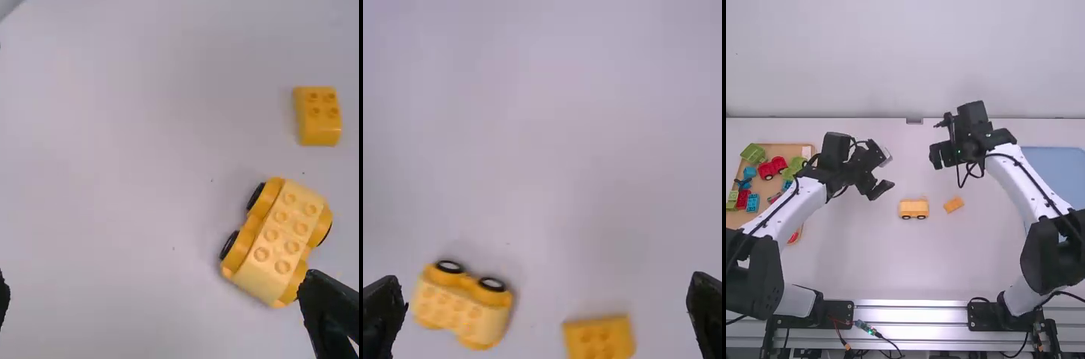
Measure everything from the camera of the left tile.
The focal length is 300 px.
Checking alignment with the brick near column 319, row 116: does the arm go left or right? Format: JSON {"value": "right"}
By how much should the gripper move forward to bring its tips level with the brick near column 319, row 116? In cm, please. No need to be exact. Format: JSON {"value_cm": 20}
